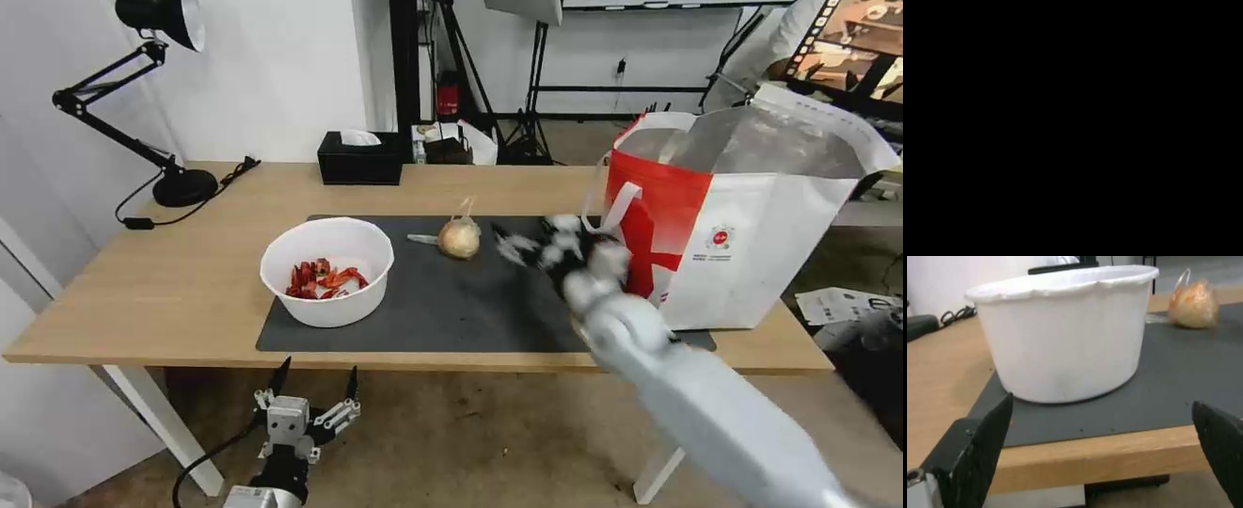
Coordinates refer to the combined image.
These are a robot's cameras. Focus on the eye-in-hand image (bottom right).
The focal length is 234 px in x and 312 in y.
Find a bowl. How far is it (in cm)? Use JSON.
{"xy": [1065, 330], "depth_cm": 21.4}
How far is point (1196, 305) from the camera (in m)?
0.401
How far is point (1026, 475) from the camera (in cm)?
21.0
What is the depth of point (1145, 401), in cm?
25.0
